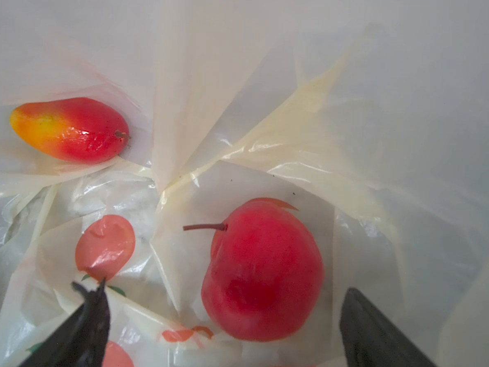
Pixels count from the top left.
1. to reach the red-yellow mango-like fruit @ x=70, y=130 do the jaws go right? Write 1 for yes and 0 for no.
0
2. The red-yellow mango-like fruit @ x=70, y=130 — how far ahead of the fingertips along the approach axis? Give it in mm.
105 mm.
